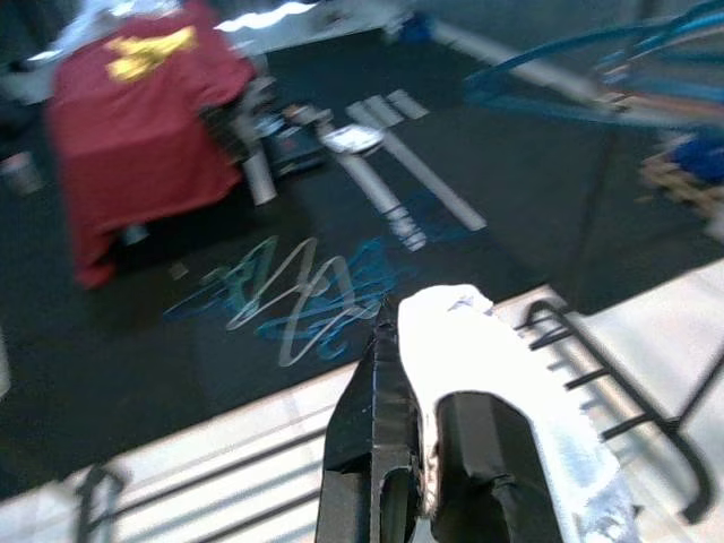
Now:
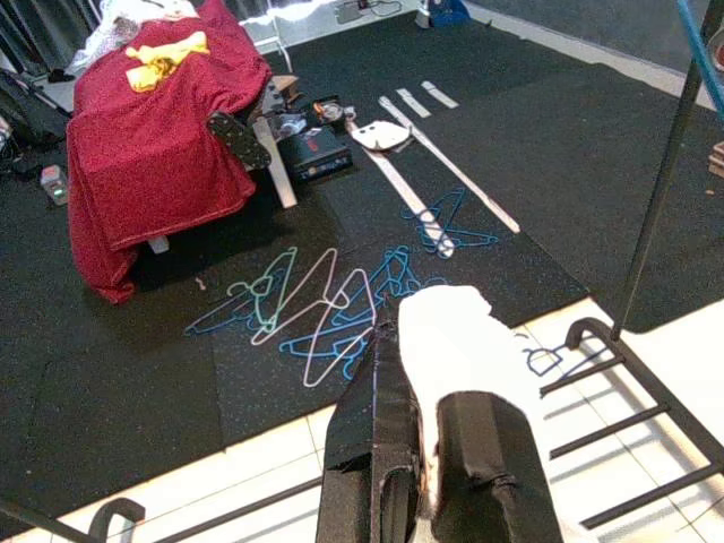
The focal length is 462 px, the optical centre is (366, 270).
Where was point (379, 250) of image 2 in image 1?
[354, 242]
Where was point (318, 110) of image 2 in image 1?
[291, 113]
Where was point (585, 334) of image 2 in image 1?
[542, 315]
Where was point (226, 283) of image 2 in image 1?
[207, 269]
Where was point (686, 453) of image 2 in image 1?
[624, 413]
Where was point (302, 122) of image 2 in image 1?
[279, 122]
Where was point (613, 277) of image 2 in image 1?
[564, 268]
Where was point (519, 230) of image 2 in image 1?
[483, 226]
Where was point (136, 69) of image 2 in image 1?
[121, 60]
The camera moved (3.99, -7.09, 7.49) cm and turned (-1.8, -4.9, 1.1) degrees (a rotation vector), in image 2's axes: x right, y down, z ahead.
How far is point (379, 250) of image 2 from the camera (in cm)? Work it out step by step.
Match in image 1: (354, 242)
Lens distortion: small
With the camera's turn undone = (354, 242) rotated by (1.8, 4.9, -1.1) degrees = (393, 227)
Parallax in y = 227 − 250 = -23 px
Pixels from centre = 227 − 270 = -43 px
Depth = (focal length × move down − pixels from centre × move ahead) ÷ parallax = (462 × (-7.09) − (-43) × 7.49) ÷ (-23) = (-3275.58 − (-322.07)) ÷ (-23) = -2953.51 ÷ (-23) = 128.4 cm
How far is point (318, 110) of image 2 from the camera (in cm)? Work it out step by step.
Match in image 1: (291, 113)
Lens distortion: small
With the camera's turn undone = (291, 113) rotated by (1.8, 4.9, -1.1) degrees = (327, 99)
Parallax in y = 99 − 110 = -11 px
Pixels from centre = 99 − 270 = -171 px
Depth = (focal length × move down − pixels from centre × move ahead) ÷ parallax = (462 × (-7.09) − (-171) × 7.49) ÷ (-11) = (-3275.58 − (-1280.79)) ÷ (-11) = -1994.79 ÷ (-11) = 181.3 cm
